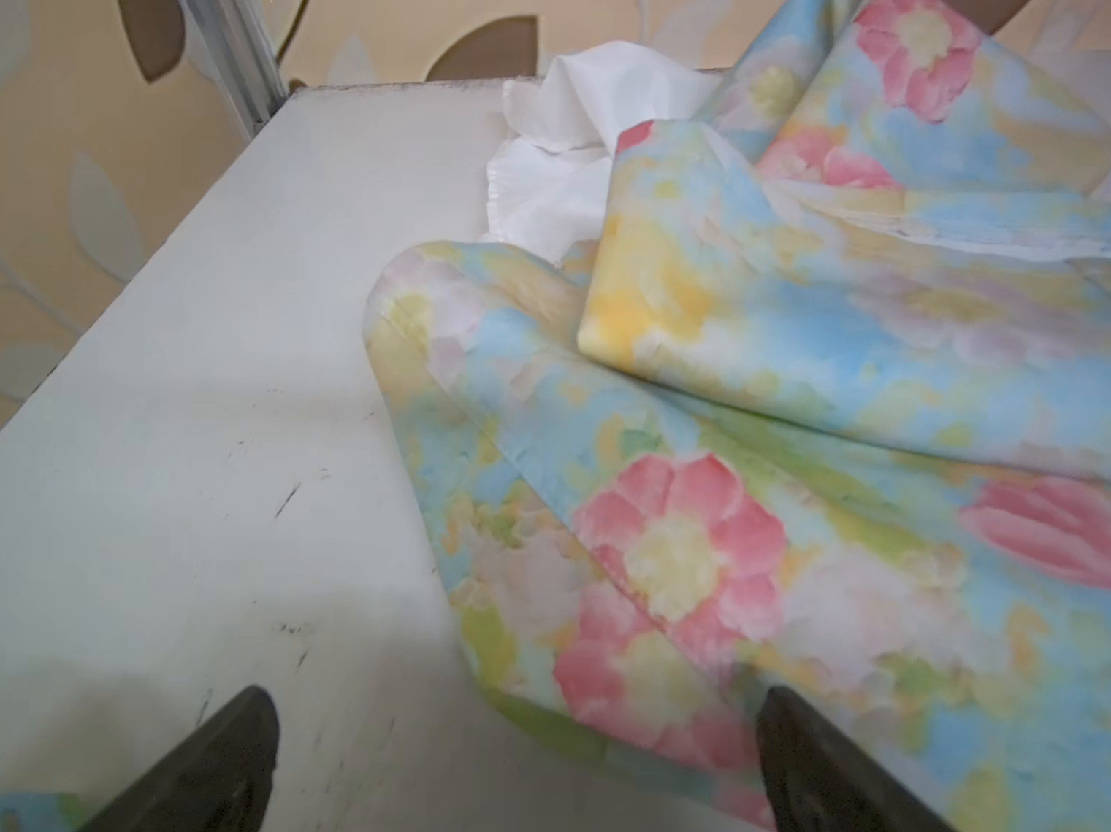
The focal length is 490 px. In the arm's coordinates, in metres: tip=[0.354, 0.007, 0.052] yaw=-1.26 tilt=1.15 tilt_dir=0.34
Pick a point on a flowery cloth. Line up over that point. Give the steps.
Flowery cloth: pixel (819, 445)
Going straight down, the gripper lands at: (526, 756)
Gap right in the picture ≈ 0.081 m
Gap up in the picture ≈ 0.058 m
Picture right, in the arm's axes = (cos(yaw), sin(yaw)) = (cos(-1.26), sin(-1.26)) = (0.306, -0.952)
Picture up, in the arm's axes = (-sin(yaw), cos(yaw)) = (0.952, 0.306)
Move = gap right × picture right + gap up × picture up = 0.081 × (0.306, -0.952) + 0.058 × (0.952, 0.306) = (0.080, -0.059) m
New position = tip + move = (0.354, 0.007) + (0.080, -0.059) = (0.434, -0.052) m
Distance to move = √(0.080² + (-0.059)²) = 0.099 m
Lined up before the move (within 0.02 m)? 0.099 ≥ 0.02, so no
